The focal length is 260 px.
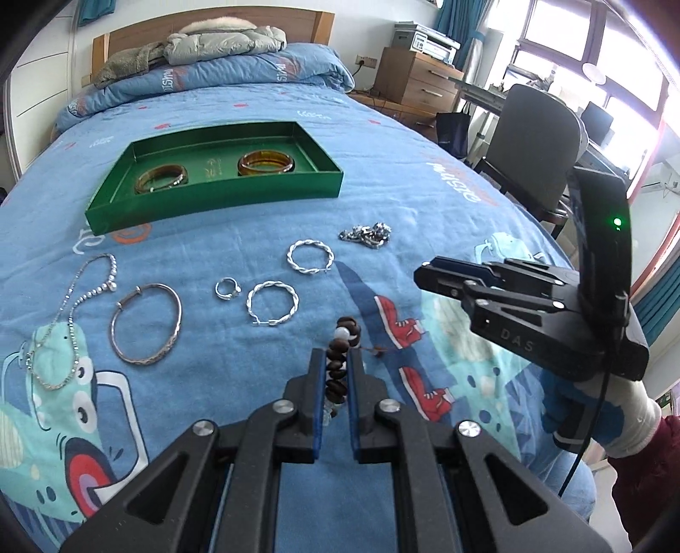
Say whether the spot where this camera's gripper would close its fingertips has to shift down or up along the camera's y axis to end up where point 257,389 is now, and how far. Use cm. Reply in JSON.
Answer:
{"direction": "down", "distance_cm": 3.1}

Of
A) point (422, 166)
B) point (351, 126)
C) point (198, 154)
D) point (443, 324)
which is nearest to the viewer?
point (443, 324)

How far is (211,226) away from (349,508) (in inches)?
10.21

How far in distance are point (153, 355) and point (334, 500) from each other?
0.503ft

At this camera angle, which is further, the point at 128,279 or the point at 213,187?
the point at 213,187

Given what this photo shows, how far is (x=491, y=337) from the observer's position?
0.382ft

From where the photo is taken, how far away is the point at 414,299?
0.223 m

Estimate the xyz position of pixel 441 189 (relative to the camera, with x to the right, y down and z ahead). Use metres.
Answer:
(0.176, -0.162, 0.391)

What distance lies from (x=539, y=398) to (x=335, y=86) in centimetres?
149.5

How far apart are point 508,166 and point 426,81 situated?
982 mm

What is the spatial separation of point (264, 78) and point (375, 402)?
1353 millimetres

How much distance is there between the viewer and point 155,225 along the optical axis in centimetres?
21.7

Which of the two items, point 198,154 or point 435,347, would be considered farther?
point 198,154

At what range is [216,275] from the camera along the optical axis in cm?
19.8

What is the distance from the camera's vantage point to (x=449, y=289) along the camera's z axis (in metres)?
0.168

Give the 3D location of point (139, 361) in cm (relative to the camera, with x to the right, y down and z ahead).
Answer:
(-14.0, 5.3, 14.1)

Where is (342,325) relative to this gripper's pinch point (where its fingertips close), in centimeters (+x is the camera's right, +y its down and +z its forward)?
(0.3, -1.5, 0.4)

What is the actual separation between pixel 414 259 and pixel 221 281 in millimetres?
185

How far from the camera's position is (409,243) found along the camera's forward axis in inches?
10.75

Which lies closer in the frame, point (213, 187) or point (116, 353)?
point (116, 353)

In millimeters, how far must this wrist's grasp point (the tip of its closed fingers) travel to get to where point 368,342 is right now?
64

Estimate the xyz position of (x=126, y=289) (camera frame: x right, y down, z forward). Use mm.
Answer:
(-180, 2, 171)

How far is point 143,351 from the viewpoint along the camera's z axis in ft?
0.486

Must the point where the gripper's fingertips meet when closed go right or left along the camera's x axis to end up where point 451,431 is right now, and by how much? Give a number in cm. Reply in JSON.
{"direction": "right", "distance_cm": 3.5}

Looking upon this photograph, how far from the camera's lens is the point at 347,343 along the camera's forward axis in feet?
0.399

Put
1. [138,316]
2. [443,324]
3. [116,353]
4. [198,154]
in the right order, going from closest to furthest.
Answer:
[116,353] < [138,316] < [443,324] < [198,154]

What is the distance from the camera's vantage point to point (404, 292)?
0.226 meters
